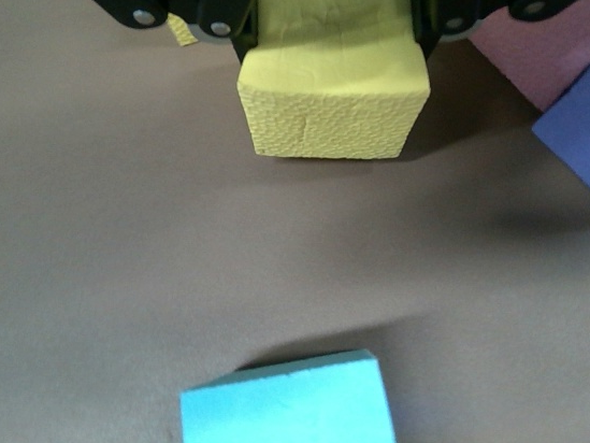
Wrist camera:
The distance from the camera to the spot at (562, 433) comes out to 16.0 centimeters.
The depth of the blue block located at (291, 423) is 11.6 centimeters.
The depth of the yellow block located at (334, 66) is 12.0 centimeters.
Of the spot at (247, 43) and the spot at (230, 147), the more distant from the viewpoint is the spot at (230, 147).
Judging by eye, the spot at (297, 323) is 18.1 centimeters from the camera.
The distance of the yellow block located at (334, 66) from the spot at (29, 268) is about 17.3 centimeters.
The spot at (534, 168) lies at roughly 18.9 centimeters from the camera.
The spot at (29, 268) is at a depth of 19.9 centimeters.
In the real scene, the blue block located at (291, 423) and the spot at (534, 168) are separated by 15.6 centimeters, point to point.
